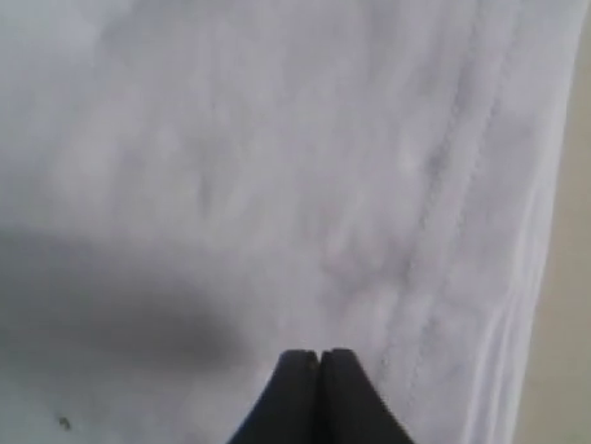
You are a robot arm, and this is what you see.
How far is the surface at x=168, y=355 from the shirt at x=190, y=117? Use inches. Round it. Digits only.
2
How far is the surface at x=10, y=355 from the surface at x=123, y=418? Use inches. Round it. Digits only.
1
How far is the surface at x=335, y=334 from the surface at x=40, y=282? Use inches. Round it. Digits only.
3
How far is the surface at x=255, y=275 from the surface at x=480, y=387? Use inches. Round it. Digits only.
2
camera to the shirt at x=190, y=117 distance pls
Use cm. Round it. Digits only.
14
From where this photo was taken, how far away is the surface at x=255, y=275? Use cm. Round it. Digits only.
14
